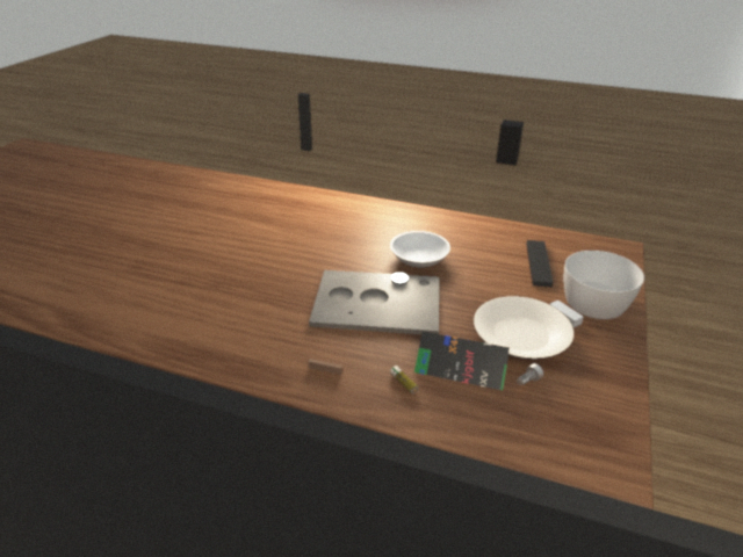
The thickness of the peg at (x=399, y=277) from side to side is 2.9 centimetres.
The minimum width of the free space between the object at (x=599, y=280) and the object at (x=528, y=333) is 4.0 centimetres.
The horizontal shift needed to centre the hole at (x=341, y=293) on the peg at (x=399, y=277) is 10.9 centimetres.
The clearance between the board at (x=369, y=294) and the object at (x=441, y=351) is 4.1 centimetres.
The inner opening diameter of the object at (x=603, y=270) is 12.3 centimetres.
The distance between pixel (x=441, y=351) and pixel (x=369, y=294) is 20.7 centimetres.
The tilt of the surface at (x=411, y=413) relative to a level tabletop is 0 deg.
